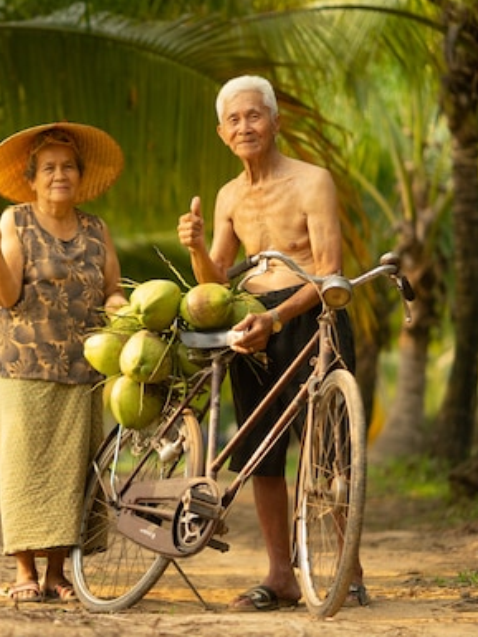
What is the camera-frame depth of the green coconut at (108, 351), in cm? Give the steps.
Edge pixels: (106, 330), (106, 377)
Physical size parallel to the image plane ≈ 18.2 cm
Apparent size = 377 - 330 = 47 px
Focal length ≈ 1400 px
Depth = focal length × physical size / apparent size = 1400 × 18.2 / 47 = 542.1 cm
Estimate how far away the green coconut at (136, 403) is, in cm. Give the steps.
Edge pixels: (109, 397), (161, 413)
Physical size parallel to the image plane ≈ 20.9 cm
Apparent size = √((161 - 109)² + (413 - 397)²) = 54 px
Depth = focal length × physical size / apparent size = 1400 × 20.9 / 54 = 541.9 cm
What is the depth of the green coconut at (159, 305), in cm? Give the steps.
Edge pixels: (158, 279), (158, 332)
Physical size parallel to the image plane ≈ 19.8 cm
Apparent size = 332 - 279 = 53 px
Depth = focal length × physical size / apparent size = 1400 × 19.8 / 53 = 523.0 cm
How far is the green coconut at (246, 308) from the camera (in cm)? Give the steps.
Edge pixels: (231, 323), (265, 307)
Physical size parallel to the image plane ≈ 14.1 cm
Apparent size = √((265 - 231)² + (323 - 307)²) = 38 px
Depth = focal length × physical size / apparent size = 1400 × 14.1 / 38 = 519.5 cm
